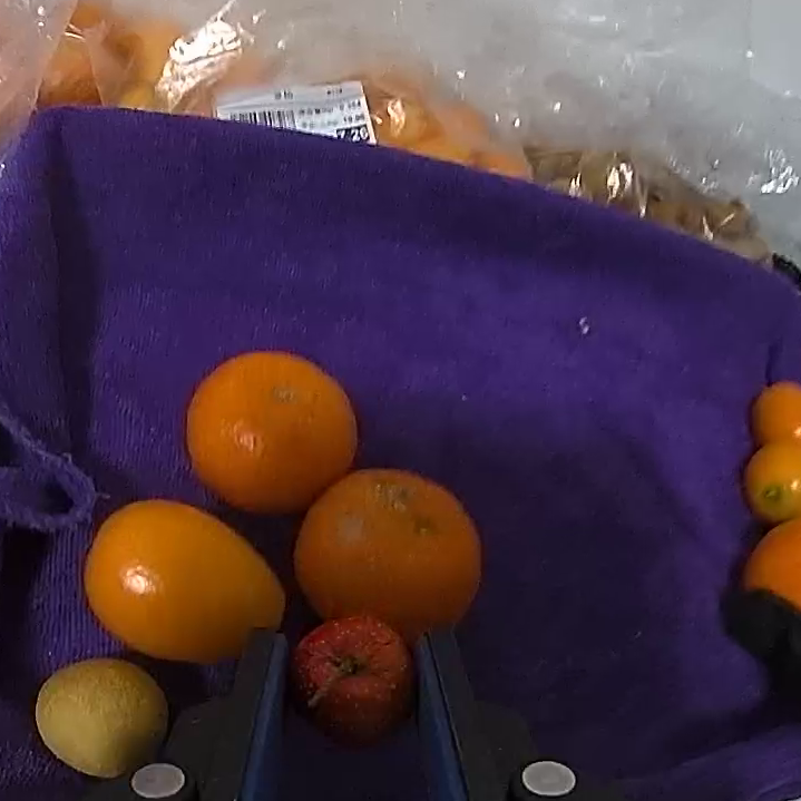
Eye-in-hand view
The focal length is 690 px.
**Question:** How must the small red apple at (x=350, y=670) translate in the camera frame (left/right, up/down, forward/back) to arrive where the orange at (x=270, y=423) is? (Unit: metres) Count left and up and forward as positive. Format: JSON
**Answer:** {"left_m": 0.018, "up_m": 0.045, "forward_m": 0.033}

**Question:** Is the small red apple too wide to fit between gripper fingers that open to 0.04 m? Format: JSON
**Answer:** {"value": false}

